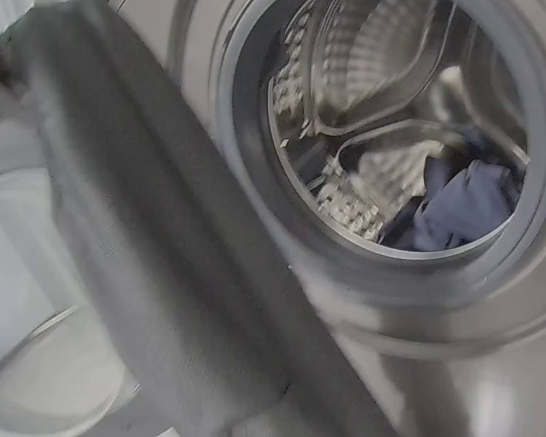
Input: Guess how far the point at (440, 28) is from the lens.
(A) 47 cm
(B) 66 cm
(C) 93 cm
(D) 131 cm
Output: (A) 47 cm
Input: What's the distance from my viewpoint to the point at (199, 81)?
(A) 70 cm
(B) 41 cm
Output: (B) 41 cm
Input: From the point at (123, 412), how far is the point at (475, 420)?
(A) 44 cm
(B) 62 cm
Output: (A) 44 cm
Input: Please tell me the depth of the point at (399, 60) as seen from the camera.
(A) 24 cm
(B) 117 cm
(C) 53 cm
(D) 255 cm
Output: (C) 53 cm
